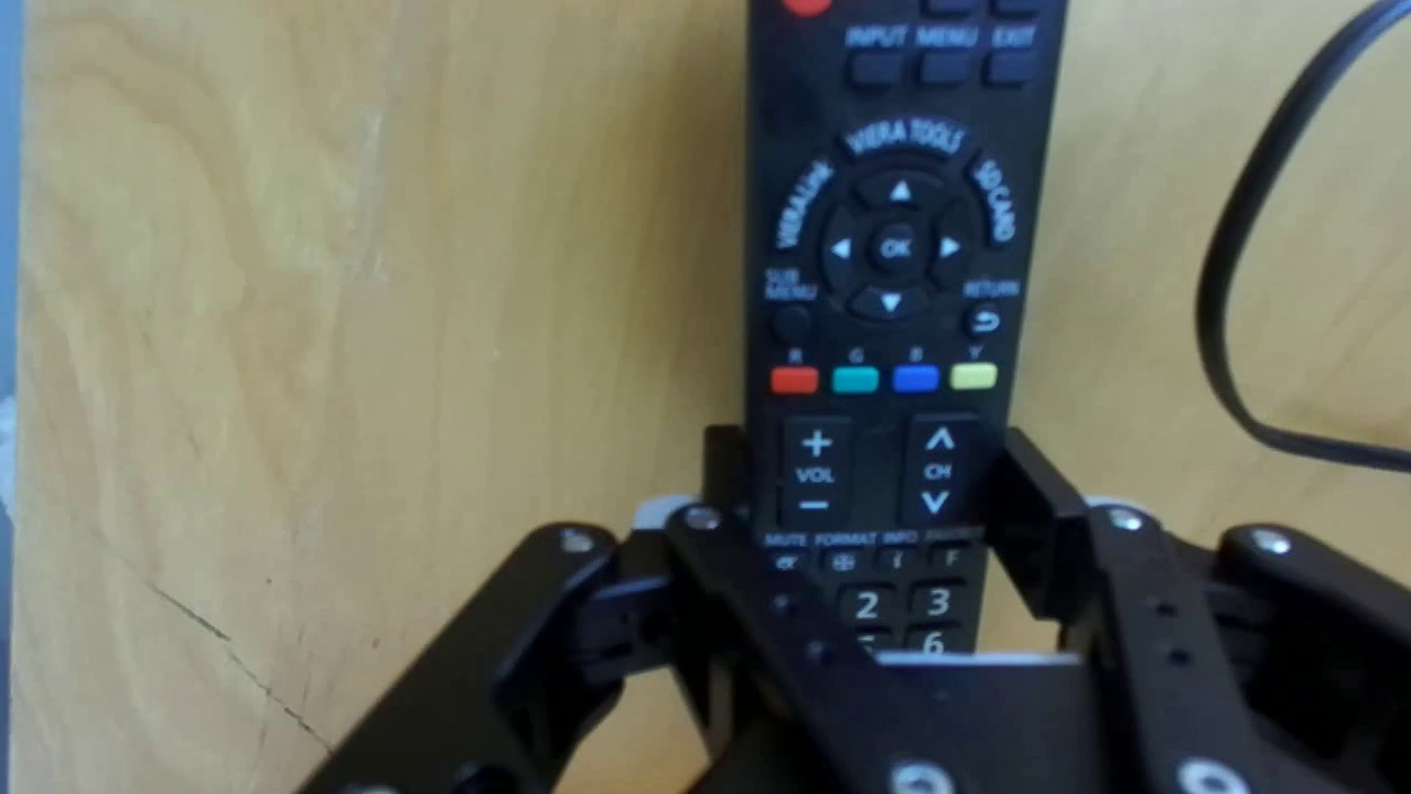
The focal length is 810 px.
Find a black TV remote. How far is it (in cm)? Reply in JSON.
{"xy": [898, 84], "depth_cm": 12.4}
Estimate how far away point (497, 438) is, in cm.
18.8
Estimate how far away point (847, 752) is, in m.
0.072
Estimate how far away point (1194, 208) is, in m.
0.162
